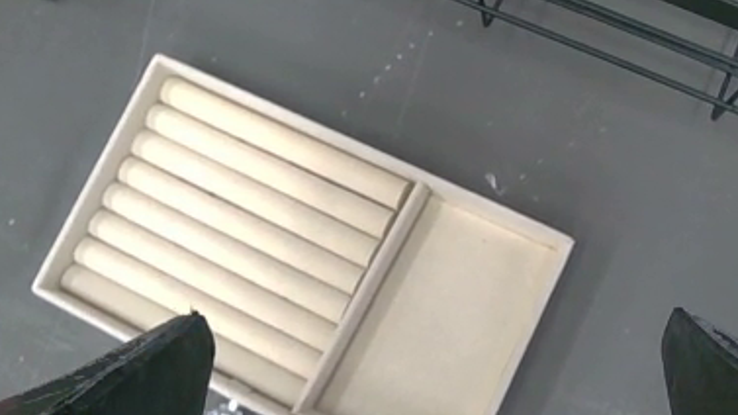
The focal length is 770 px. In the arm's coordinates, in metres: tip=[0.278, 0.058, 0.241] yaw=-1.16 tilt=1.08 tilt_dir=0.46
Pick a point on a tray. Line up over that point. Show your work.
Tray: at (441, 341)
Spot straight below the gripper: (477, 366)
Offset right in the image ≈ -0.017 m
Offset up in the image ≈ 0.011 m
Image right, in the arm's axes = (cos(yaw), sin(yaw)) = (cos(-1.16), sin(-1.16)) = (0.399, -0.917)
Image up, in the arm's axes = (-sin(yaw), cos(yaw)) = (0.917, 0.399)
Move = offset right × image right + offset up × image up = -0.017 × (0.399, -0.917) + 0.011 × (0.917, 0.399) = (0.003, 0.020) m
New position = tip + move = (0.278, 0.058) + (0.003, 0.020) = (0.281, 0.078) m
Length of the move = √(0.003² + 0.020²) = 0.02022 m
Lined up already (within 0.02 m)? 0.02022 ≥ 0.02, so no
